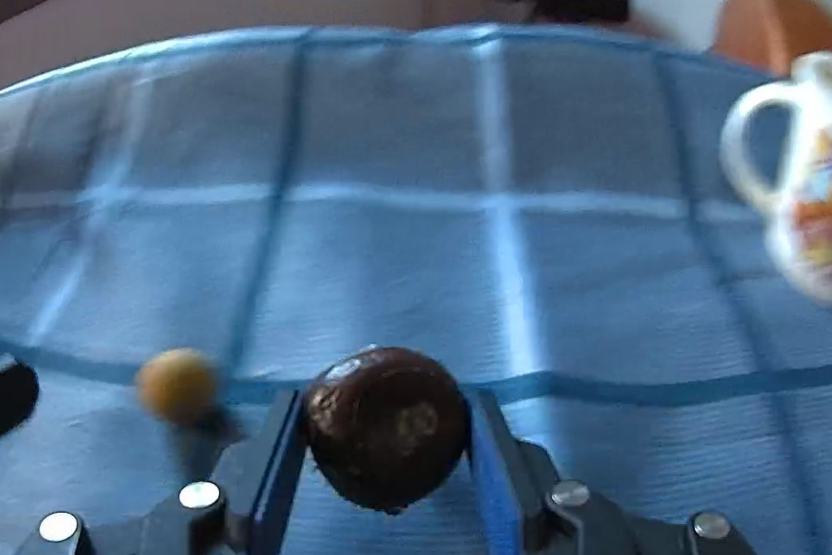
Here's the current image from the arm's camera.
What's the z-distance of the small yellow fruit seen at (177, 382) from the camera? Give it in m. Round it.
0.14 m.
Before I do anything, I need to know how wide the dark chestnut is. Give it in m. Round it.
0.04 m.
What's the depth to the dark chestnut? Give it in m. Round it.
0.11 m.
